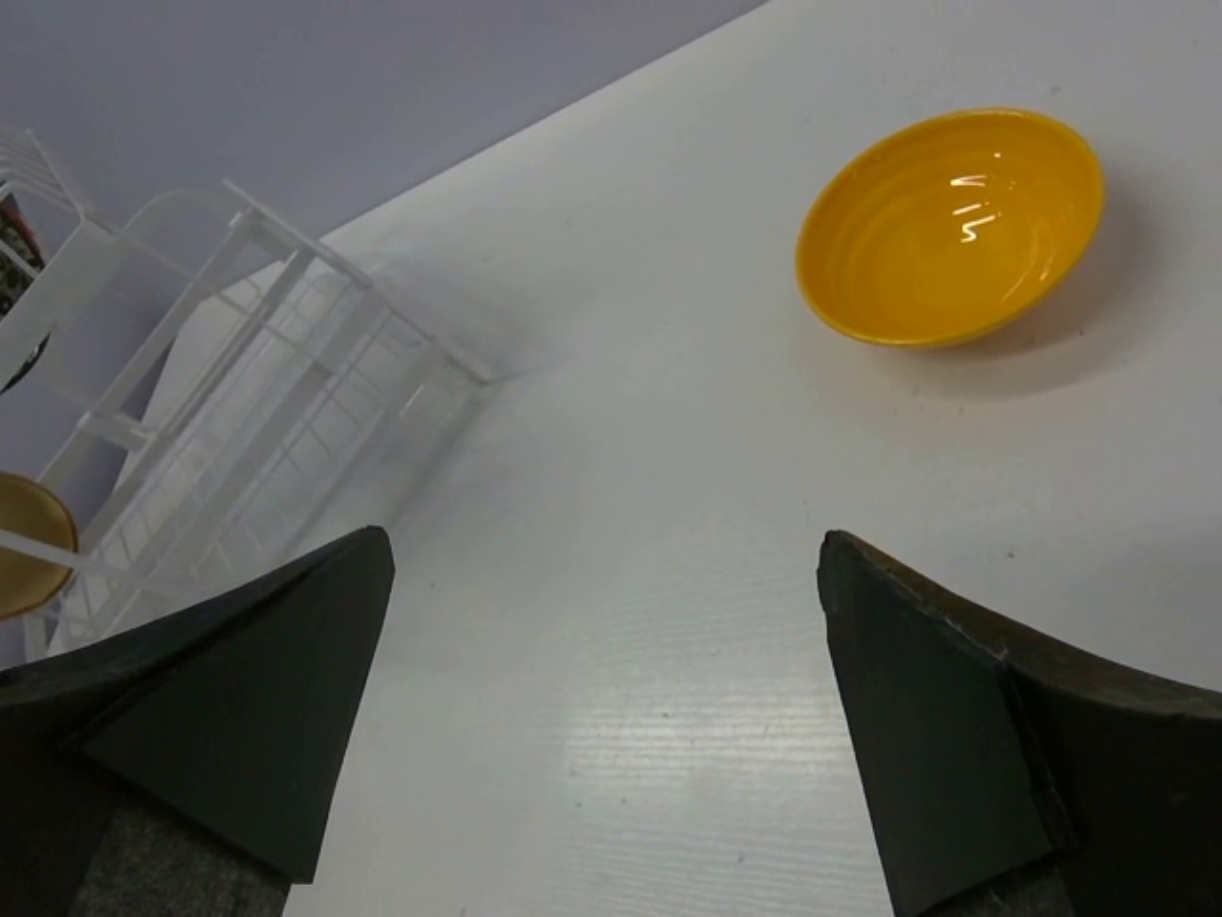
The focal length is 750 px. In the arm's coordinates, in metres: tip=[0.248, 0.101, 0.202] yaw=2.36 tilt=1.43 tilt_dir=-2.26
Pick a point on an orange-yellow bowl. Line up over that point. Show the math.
Orange-yellow bowl: pixel (965, 214)
Going straight down, the gripper lands at: (888, 722)
Offset right in the picture: about 0.080 m
Offset up in the picture: about 0.223 m
Picture right, in the arm's axes = (cos(yaw), sin(yaw)) = (cos(2.36), sin(2.36)) = (-0.710, 0.704)
Picture up, in the arm's axes = (-sin(yaw), cos(yaw)) = (-0.704, -0.710)
Move = offset right * picture right + offset up * picture up = 0.080 * (-0.710, 0.704) + 0.223 * (-0.704, -0.710) = (-0.214, -0.102) m
Target = tip + move = (0.248, 0.101) + (-0.214, -0.102) = (0.034, -0.001) m
Length of the move = sqrt((-0.214)^2 + (-0.102)^2) = 0.237 m
Lined up to begin with (within 0.02 m)? 0.237 >= 0.02, so no
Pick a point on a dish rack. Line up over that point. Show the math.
Dish rack: pixel (319, 377)
Going straight down, the gripper lands at: (888, 722)
Offset right in the picture: about -0.271 m
Offset up in the picture: about 0.204 m
Picture right, in the arm's axes = (cos(yaw), sin(yaw)) = (cos(2.36), sin(2.36)) = (-0.710, 0.704)
Picture up, in the arm's axes = (-sin(yaw), cos(yaw)) = (-0.704, -0.710)
Move = offset right * picture right + offset up * picture up = -0.271 * (-0.710, 0.704) + 0.204 * (-0.704, -0.710) = (0.049, -0.336) m
Target = tip + move = (0.248, 0.101) + (0.049, -0.336) = (0.297, -0.235) m
Length of the move = sqrt(0.049^2 + (-0.336)^2) = 0.340 m
Lined up to begin with (within 0.02 m)? 0.340 >= 0.02, so no
